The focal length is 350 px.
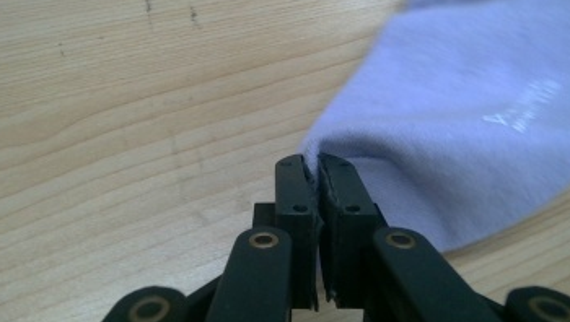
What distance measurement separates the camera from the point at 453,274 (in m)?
0.06

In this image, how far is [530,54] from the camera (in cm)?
16.1

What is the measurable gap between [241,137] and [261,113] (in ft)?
0.05

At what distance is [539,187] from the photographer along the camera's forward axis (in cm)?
11.7

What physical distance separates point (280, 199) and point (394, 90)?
0.09 metres

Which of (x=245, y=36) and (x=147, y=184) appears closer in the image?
(x=147, y=184)

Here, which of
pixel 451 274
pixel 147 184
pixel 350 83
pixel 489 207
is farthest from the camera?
pixel 350 83

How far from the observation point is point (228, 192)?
5.28 inches

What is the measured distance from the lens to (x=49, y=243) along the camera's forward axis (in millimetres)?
124

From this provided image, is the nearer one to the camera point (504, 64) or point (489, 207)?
point (489, 207)

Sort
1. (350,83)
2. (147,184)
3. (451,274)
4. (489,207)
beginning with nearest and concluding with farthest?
(451,274) < (489,207) < (147,184) < (350,83)

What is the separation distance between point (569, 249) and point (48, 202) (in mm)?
192

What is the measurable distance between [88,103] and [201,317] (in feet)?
0.40

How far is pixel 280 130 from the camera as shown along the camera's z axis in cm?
14.6

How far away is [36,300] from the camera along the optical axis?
116 millimetres

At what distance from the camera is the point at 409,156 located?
11.3cm

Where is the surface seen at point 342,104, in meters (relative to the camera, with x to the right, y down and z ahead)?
(0.023, -0.023, 0.145)

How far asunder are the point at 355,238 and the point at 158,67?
12.4 centimetres

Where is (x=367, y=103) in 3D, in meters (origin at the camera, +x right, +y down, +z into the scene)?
(0.032, -0.023, 0.141)

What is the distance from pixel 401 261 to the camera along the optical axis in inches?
2.55

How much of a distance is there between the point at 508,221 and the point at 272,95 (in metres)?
0.10

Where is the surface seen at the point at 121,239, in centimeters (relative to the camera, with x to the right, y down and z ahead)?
(-5.9, 2.8, 12.5)

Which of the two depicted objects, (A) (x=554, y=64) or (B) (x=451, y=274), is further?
(A) (x=554, y=64)
